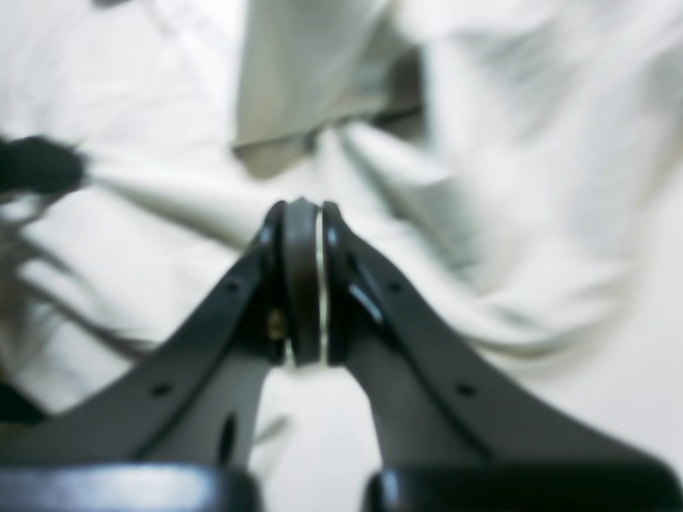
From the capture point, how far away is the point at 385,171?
0.233 metres

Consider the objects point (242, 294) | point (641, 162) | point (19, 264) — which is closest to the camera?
point (242, 294)

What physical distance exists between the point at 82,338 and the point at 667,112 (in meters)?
0.381

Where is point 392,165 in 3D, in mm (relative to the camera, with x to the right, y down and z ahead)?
(29, -53, 232)

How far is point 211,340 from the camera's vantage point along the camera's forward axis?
0.068 meters

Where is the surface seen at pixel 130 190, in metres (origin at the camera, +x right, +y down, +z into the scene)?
(-0.152, -0.047, 0.271)

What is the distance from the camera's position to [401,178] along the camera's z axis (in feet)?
0.748

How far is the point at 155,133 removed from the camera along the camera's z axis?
29.2cm

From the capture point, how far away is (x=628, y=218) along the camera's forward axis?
20.6cm

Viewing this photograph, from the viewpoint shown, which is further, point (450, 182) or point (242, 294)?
point (450, 182)

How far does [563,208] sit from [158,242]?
252 mm

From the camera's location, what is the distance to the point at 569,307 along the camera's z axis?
202 millimetres

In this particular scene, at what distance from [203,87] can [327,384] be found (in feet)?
0.774

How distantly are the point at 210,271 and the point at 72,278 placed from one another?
0.366 feet

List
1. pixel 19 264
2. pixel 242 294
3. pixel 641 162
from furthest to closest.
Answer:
1. pixel 19 264
2. pixel 641 162
3. pixel 242 294

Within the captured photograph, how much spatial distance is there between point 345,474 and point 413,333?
168mm

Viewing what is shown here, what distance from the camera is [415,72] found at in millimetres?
241

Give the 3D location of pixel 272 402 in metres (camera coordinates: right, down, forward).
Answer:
(-0.040, 0.084, 0.221)

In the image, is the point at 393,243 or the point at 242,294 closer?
the point at 242,294

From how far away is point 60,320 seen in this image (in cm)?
27.1

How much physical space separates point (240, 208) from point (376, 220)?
0.293ft

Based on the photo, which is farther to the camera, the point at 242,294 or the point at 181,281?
the point at 181,281

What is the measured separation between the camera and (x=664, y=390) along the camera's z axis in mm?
186
